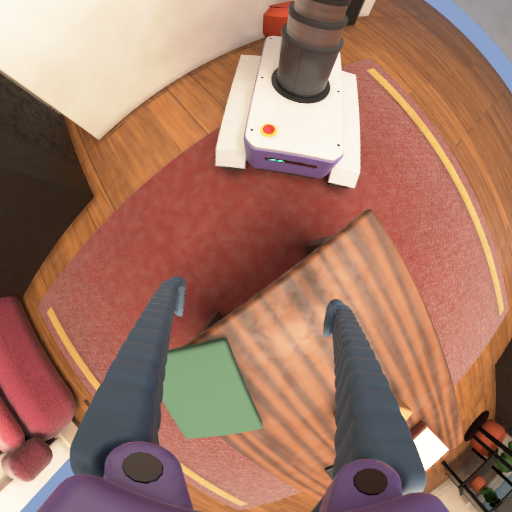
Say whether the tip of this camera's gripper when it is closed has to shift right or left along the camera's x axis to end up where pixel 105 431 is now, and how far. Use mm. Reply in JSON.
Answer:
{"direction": "left", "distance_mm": 40}

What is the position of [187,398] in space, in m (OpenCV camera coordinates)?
(-0.132, 0.274, 0.355)

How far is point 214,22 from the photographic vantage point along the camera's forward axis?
1.925 feet

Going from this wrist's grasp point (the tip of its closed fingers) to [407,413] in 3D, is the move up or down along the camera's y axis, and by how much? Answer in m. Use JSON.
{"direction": "down", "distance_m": 0.255}

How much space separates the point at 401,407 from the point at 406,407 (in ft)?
0.083

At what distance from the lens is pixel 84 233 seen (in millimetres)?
833

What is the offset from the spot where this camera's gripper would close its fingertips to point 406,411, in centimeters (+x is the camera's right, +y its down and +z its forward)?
(30.6, 24.8, 0.6)

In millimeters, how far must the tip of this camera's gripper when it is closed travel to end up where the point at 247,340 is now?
121

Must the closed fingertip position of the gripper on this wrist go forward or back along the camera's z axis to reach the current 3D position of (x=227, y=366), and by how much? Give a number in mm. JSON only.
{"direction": "forward", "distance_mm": 58}

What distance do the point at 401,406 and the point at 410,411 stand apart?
0.035 m

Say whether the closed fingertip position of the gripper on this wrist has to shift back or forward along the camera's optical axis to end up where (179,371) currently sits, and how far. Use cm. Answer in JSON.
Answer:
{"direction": "forward", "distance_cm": 5.9}

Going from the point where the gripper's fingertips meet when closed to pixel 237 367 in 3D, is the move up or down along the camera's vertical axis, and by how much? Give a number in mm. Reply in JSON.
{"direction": "down", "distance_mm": 132}

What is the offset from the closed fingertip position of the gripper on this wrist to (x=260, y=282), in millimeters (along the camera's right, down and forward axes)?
(17, 30, 519)

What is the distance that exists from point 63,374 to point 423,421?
169.6 centimetres

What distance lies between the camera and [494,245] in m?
0.821

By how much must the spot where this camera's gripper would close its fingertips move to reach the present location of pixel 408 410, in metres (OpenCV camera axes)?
(0.313, 0.249, 0.008)

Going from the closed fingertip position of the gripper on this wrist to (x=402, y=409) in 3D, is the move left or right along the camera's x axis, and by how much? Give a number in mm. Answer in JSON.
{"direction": "right", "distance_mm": 293}

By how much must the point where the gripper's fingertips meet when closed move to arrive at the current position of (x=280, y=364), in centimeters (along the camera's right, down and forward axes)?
(4.6, 13.5, 8.6)

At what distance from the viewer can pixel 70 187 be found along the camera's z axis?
660 millimetres

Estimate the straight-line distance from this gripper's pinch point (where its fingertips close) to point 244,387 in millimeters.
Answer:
185
